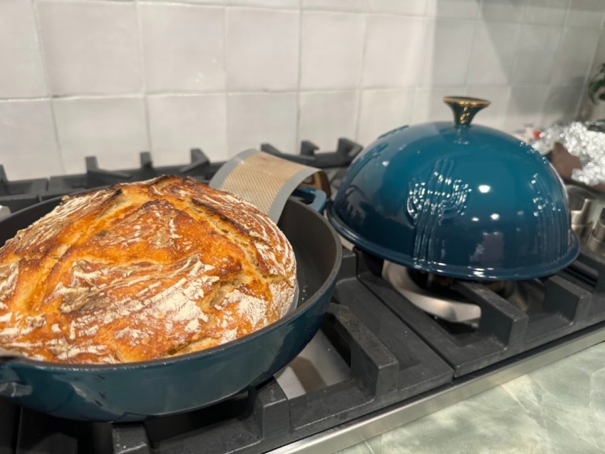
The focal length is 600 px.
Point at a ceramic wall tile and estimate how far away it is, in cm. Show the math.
Pixel: (262, 50)
Opposite edges: (261, 9), (263, 89)
Apparent span = √((263 - 261)² + (89 - 9)²) = 80 px
Real span ≈ 12.3 cm
Distance from the camera = focal length · real span / apparent span = 600 · 12.3 / 80 = 92.2 cm
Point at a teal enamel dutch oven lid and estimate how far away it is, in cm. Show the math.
Pixel: (456, 202)
Opposite edges: (343, 180), (570, 222)
Apparent span = √((570 - 343)² + (222 - 180)²) = 231 px
Real span ≈ 25.5 cm
Distance from the camera = focal length · real span / apparent span = 600 · 25.5 / 231 = 66.2 cm
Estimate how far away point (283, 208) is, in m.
0.698
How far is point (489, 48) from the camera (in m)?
1.111
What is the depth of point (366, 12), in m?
0.961
